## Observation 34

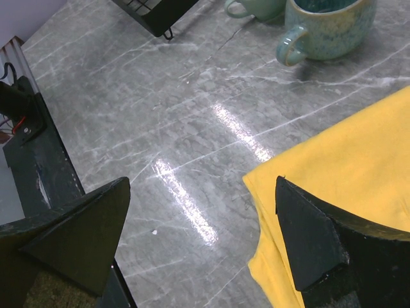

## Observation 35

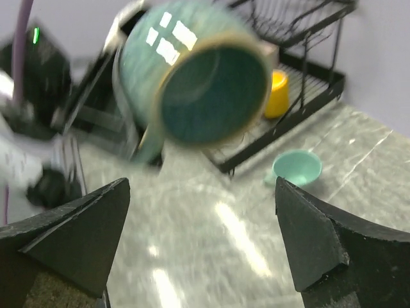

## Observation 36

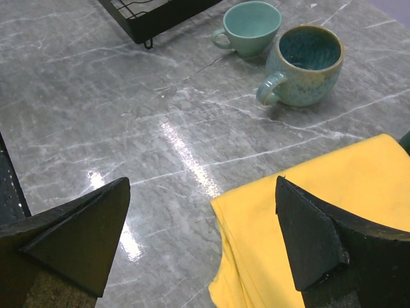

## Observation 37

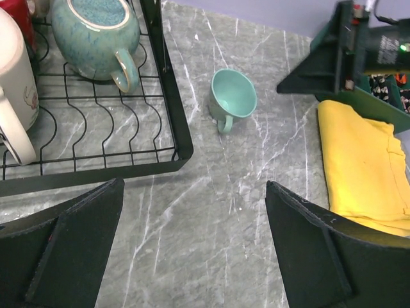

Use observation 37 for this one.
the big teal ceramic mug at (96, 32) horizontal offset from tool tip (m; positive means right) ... -0.123
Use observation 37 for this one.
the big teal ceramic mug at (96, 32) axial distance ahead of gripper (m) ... 0.213
